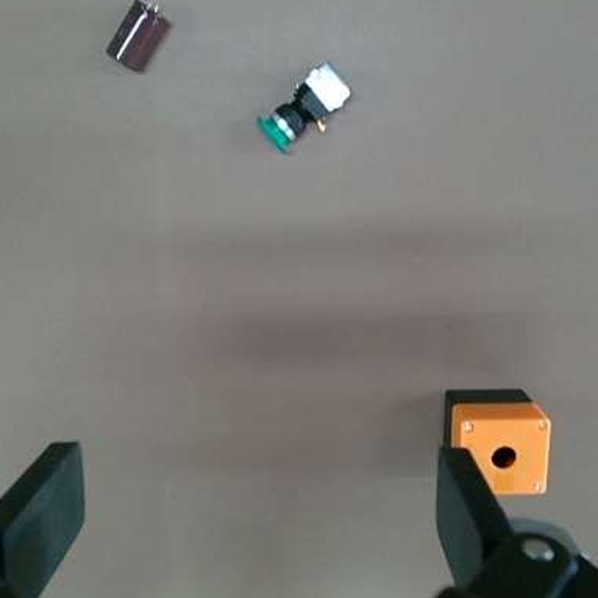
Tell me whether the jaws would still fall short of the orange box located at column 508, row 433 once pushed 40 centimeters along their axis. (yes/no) No
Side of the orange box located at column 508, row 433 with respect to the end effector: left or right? Right
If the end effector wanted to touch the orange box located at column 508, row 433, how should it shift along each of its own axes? Right 18.8 centimeters, down 14.6 centimeters, forward 33.6 centimeters
